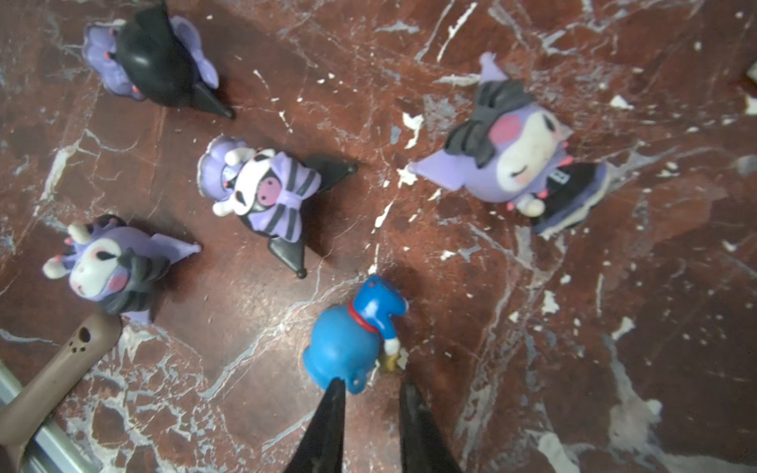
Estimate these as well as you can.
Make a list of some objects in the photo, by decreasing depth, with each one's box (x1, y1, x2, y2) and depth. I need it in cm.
- purple and black figurine: [82, 2, 234, 119]; 12.5 cm
- purple and black figurine: [43, 215, 201, 324]; 12.2 cm
- purple and black figurine: [197, 135, 357, 279]; 10.8 cm
- blue figurine: [303, 275, 409, 395]; 10.3 cm
- purple and black figurine: [410, 52, 610, 239]; 9.1 cm

